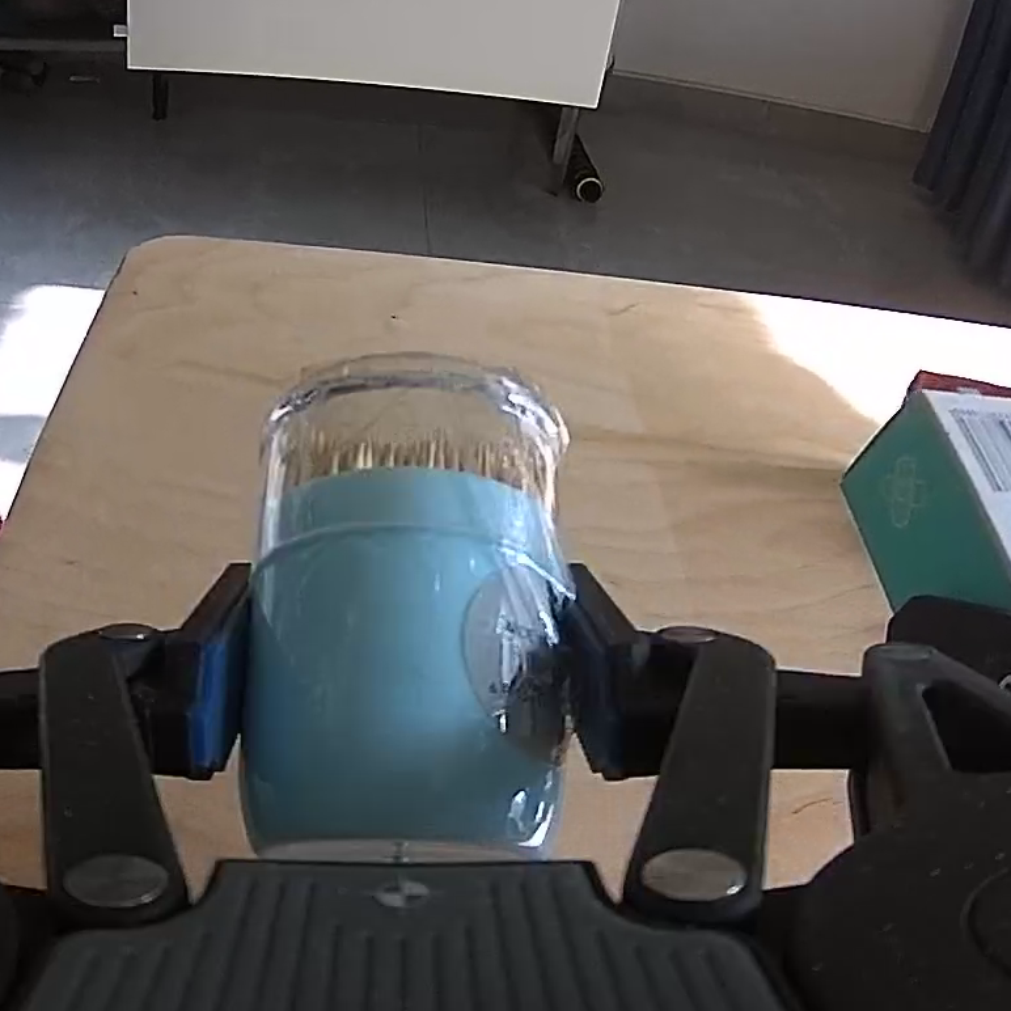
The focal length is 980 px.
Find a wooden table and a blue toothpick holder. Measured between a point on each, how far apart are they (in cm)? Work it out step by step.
Wooden table: at (677, 389), depth ≈ 39.4 cm
Blue toothpick holder: at (402, 625), depth ≈ 11.2 cm
Gap across the image ≈ 11.3 cm
Depth gap = 39.4 - 11.2 = 28.2 cm
Straight-line distance = √(gap across the image² + depth gap²) = √(11.3² + 28.2²) = 30.4 cm
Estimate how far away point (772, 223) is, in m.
1.39
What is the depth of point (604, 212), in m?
1.34
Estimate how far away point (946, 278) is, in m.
1.33
